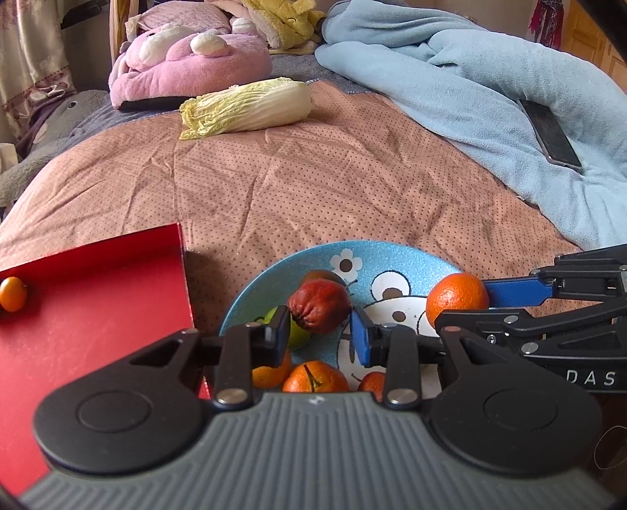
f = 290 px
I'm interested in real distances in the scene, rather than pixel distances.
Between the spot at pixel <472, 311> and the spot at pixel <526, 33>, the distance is 338 centimeters.
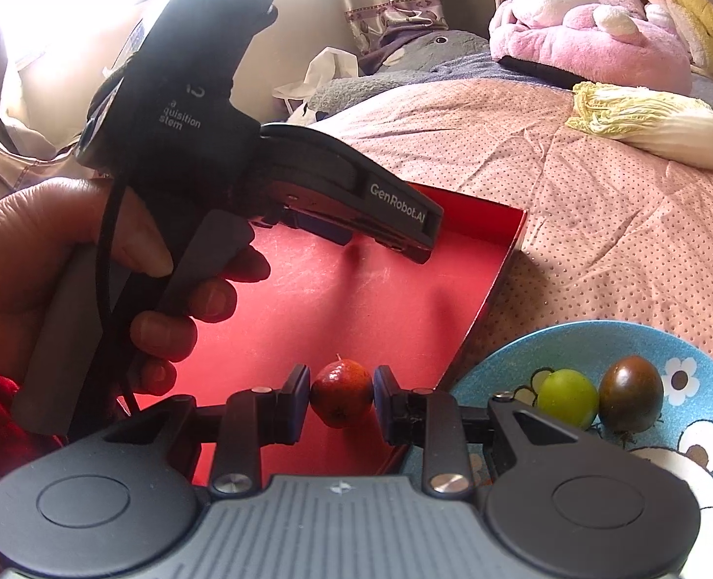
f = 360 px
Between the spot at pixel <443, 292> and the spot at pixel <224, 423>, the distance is 17 centimeters.
